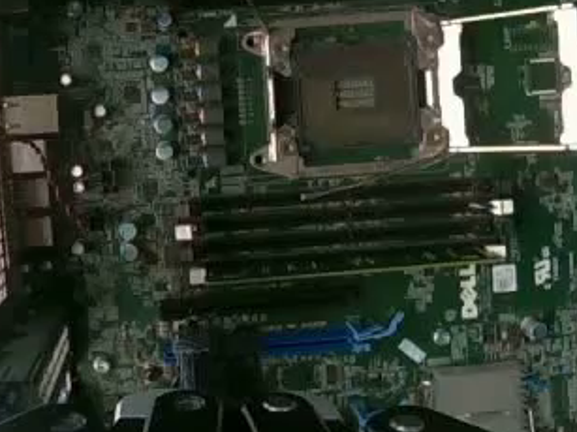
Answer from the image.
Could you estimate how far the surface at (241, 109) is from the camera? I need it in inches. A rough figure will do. Approx. 14 inches
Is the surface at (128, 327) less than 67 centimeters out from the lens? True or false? True
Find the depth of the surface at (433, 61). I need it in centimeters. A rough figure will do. Approx. 35 centimeters
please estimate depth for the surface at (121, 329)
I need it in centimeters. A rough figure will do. Approx. 35 centimeters
